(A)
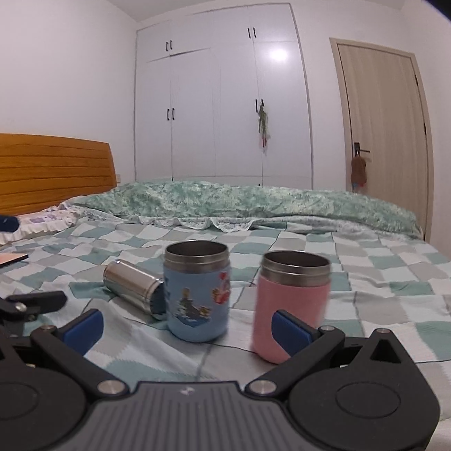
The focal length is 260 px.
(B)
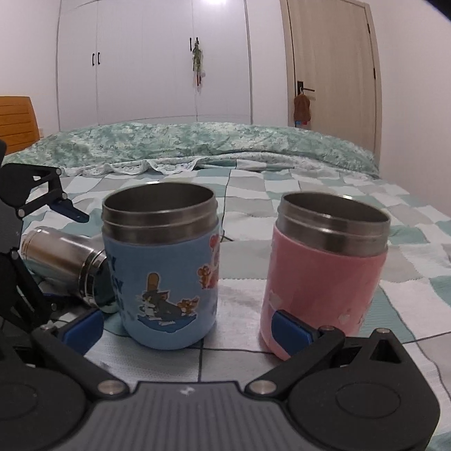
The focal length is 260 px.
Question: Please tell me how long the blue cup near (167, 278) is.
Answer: About 13.2 centimeters

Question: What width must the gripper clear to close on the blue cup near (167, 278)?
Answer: About 7.5 centimeters

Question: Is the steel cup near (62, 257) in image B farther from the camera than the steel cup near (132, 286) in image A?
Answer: Nope

